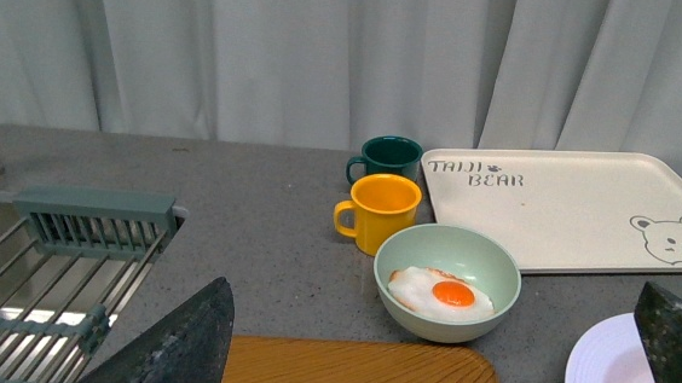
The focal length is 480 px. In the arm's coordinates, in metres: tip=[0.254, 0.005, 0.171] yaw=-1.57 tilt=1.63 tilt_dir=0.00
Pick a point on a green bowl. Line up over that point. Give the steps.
Green bowl: pixel (484, 323)
Going straight down, the gripper lands: below the picture
Offset right in the picture ≈ 0.078 m
Offset up in the picture ≈ 0.234 m
Picture right, in the arm's axes = (cos(yaw), sin(yaw)) = (cos(-1.57), sin(-1.57)) = (0.001, -1.000)
Picture up, in the arm's axes = (-sin(yaw), cos(yaw)) = (1.000, 0.001)
Move = offset right * picture right + offset up * picture up = 0.078 * (0.001, -1.000) + 0.234 * (1.000, 0.001) = (0.234, -0.078) m
Target = tip + move = (0.254, 0.005) + (0.234, -0.078) = (0.488, -0.073) m
Distance to move = sqrt(0.234^2 + (-0.078)^2) = 0.247 m
Lined up to begin with (within 0.02 m)? 0.247 >= 0.02, so no
